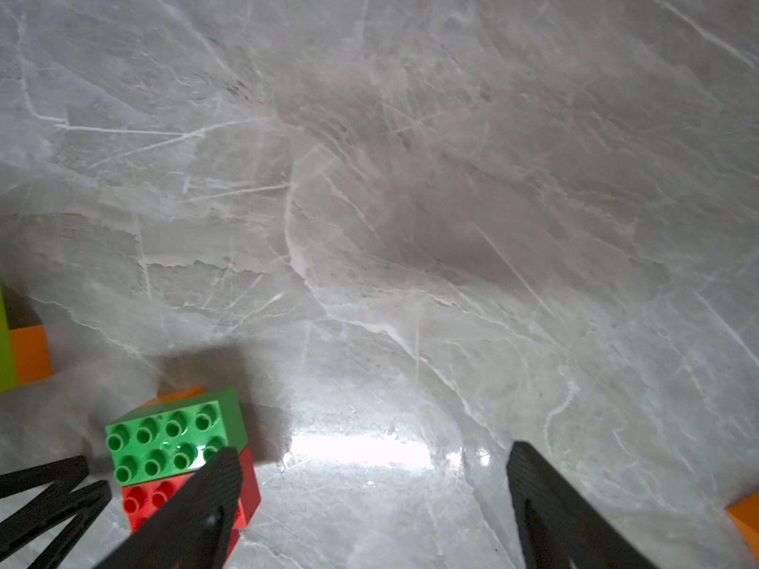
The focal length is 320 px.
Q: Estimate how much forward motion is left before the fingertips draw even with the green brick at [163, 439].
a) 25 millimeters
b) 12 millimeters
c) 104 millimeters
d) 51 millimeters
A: d)
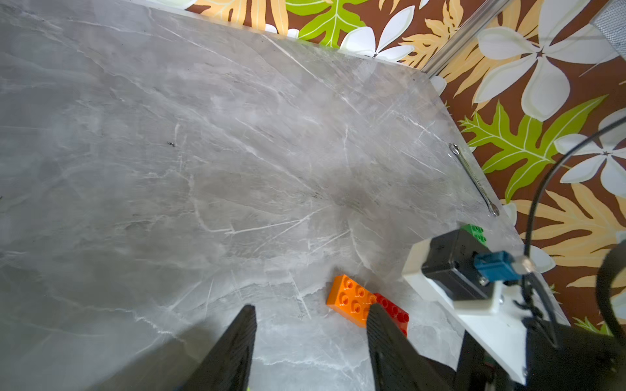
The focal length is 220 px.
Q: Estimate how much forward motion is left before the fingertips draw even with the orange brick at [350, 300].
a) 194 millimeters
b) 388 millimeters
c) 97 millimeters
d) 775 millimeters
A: c)
